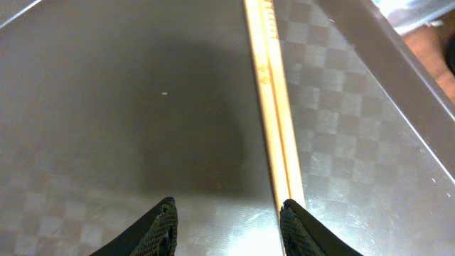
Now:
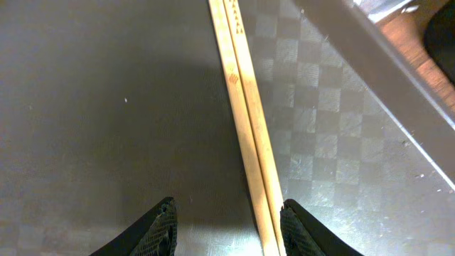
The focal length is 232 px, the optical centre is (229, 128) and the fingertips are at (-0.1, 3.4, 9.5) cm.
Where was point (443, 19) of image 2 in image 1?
out of view
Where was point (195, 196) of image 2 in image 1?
[222, 185]
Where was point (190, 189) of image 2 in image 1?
[219, 178]
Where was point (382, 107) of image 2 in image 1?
[401, 114]
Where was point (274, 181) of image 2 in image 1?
[296, 176]
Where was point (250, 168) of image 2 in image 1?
[275, 163]
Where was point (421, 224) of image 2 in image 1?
[428, 224]
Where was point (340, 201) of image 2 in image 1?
[355, 198]
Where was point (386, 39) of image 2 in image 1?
[409, 50]
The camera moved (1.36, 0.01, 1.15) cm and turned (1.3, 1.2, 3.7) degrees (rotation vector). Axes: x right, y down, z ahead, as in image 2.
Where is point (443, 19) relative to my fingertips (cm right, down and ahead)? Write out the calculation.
Match in image 1: out of view, so can't triangulate
Depth ≈ 12.1 cm
Right of the camera = (x − centre x) × depth / focal length = (443 − 229) × 12.1 / 232 = 11.2 cm
Down from the camera = (y − centre y) × depth / focal length = (19 − 128) × 12.1 / 232 = -5.7 cm
From the fingertips = (right, down, depth) − fingertips = (11.2, -5.7, 12.1) − (-0.1, 3.4, 9.5) = (11.3, -9.1, 2.6) cm
Would the fingertips close on that exact spot? no
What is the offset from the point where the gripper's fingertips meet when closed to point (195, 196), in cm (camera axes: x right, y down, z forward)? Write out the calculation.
Match in image 1: (222, 185)
Lens distortion: small
Without the rotation = (222, 185) rotated by (-1.3, -1.2, -3.7) degrees = (221, 191)
Disparity in x = 221 − 195 = 26 px
Pixels from centre = 221 − 229 = -8 px
Depth = (focal length × move right − pixels from centre × move ahead) / disparity = (232 × 1.36 − (-8) × 1.15) / 26 = (315.52 − (-9.2)) / 26 = 324.72 / 26 = 12.5 cm
Right of the camera = (x − centre x) × depth / focal length = (195 − 229) × 12.5 / 232 = -1.8 cm
Down from the camera = (y − centre y) × depth / focal length = (196 − 128) × 12.5 / 232 = 3.7 cm
From the fingertips = (right, down, depth) − fingertips = (-1.8, 3.7, 12.5) − (-0.1, 3.4, 9.5) = (-1.7, 0.3, 3.0) cm
Would the fingertips close on that exact spot? no
